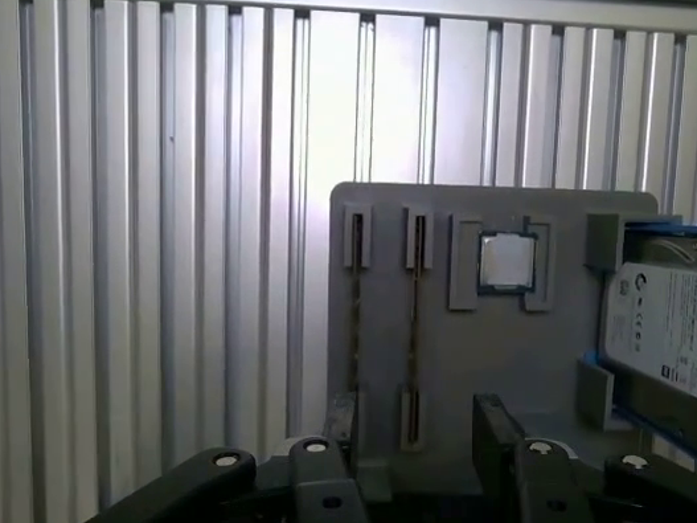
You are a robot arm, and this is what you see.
Measured from the camera, is the spot at x=27, y=141 farther than the spot at x=572, y=465? Return a boolean.
=> True
If I'm looking through this camera, how far away is the spot at x=66, y=163 (cm)? No need to be exact.
=> 32 cm
How far does the spot at x=433, y=425 sit from the spot at x=572, y=465 (cm)? No need to be exact.
=> 22 cm
Of the two, the spot at x=434, y=174 and the spot at x=281, y=479, which is closest to the camera?
=> The spot at x=281, y=479
How far is the spot at x=281, y=479 located from the spot at x=147, y=73 (cm)? No need to be exact.
=> 28 cm
Are the camera and the spot at x=433, y=425 separated by more than 60 cm? Return a boolean.
=> False
Camera-to-spot at x=147, y=73 range (cm)? No need to be exact.
=> 32 cm
